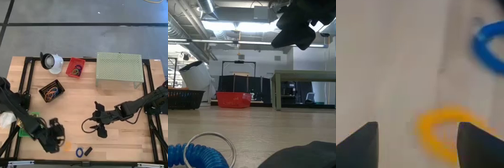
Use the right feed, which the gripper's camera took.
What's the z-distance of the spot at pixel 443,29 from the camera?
~23.6 centimetres
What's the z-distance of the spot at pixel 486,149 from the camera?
~8.2 centimetres
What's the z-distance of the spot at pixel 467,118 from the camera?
~22.1 centimetres
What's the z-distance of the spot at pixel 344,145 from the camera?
~8.0 centimetres
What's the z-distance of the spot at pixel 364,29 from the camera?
~22.0 centimetres
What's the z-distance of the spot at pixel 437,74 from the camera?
~22.5 centimetres
